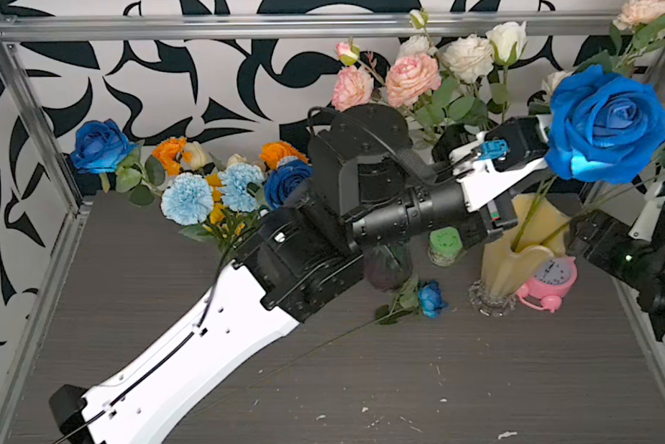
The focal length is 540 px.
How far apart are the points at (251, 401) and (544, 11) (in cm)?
84.8
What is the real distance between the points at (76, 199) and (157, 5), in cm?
51.2
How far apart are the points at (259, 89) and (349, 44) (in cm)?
40.5
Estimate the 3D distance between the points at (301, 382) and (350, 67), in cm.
52.7
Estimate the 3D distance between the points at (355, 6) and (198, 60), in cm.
30.2
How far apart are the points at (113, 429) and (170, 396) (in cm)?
5.2
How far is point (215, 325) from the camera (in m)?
0.43
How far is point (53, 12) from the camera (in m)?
0.95
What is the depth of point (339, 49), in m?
0.70
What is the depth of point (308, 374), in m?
0.95
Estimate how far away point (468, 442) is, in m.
0.89
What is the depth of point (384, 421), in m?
0.91
